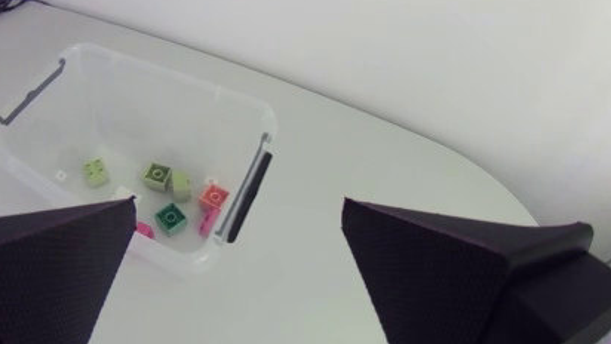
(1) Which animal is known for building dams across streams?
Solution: The beaver is known for building dams across streams.
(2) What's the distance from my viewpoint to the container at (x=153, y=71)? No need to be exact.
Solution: 13 inches
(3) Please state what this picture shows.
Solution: The picture shows a clear plastic container holding several colourful toy bricks on a pale table, with dark gripper fingers at the edges of the view.
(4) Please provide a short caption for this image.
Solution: Toy bricks in a clear container
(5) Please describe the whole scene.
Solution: A pale table with a rounded edge stands against a white wall. On the left of the table is a clear plastic container with dark strips at its ends and toy bricks in shades of green, pink and red inside. Two dark gripper fingers extend into the lower part of the view.
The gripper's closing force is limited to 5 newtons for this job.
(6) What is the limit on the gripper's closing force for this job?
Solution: The gripper's closing force is limited to 5 newtons.
